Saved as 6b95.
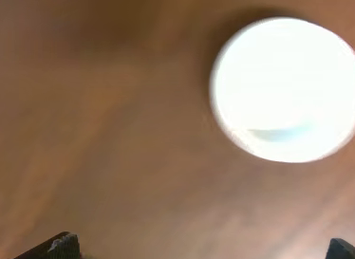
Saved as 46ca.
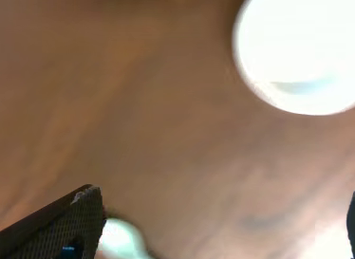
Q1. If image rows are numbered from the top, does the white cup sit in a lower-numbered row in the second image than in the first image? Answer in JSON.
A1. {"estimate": "yes"}

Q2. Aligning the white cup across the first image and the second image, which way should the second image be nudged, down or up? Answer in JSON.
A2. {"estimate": "down"}

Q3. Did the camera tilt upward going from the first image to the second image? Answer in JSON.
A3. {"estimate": "no"}

